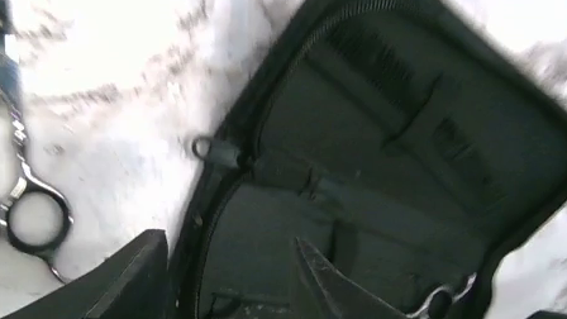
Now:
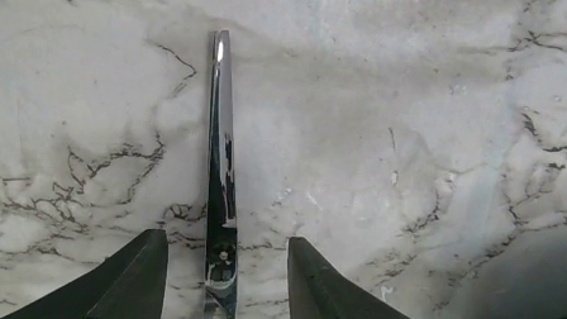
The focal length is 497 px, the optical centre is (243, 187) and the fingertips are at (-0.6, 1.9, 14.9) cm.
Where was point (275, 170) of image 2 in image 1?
out of view
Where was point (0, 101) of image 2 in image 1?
out of view
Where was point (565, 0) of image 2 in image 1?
out of view
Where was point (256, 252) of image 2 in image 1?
[35, 41]
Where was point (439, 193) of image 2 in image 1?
out of view
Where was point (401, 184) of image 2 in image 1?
out of view
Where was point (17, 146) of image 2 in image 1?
out of view
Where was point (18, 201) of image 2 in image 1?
out of view
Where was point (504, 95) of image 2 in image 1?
out of view
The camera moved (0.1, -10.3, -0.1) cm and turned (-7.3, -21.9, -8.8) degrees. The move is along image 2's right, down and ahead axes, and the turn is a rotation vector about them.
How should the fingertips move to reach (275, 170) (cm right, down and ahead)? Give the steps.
Same point in image 1: out of view, so can't triangulate
Depth by eye ≈ 17.0 cm
Right of the camera = (x - centre x) · depth / focal length = (275 - 243) · 17.0 / 497 = 1.1 cm
Down from the camera = (y - centre y) · depth / focal length = (170 - 187) · 17.0 / 497 = -0.6 cm
Offset = (right, down, depth) - fingertips = (1.1, -0.6, 17.0) - (-0.6, 1.9, 14.9) = (1.7, -2.5, 2.1) cm
Between the fingers? no
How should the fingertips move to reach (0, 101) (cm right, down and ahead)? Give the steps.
Same point in image 1: out of view, so can't triangulate
Depth by eye ≈ 15.2 cm
Right of the camera = (x - centre x) · depth / focal length = (0 - 243) · 15.2 / 497 = -7.4 cm
Down from the camera = (y - centre y) · depth / focal length = (101 - 187) · 15.2 / 497 = -2.6 cm
Offset = (right, down, depth) - fingertips = (-7.4, -2.6, 15.2) - (-0.6, 1.9, 14.9) = (-6.8, -4.5, 0.3) cm
Between the fingers? no
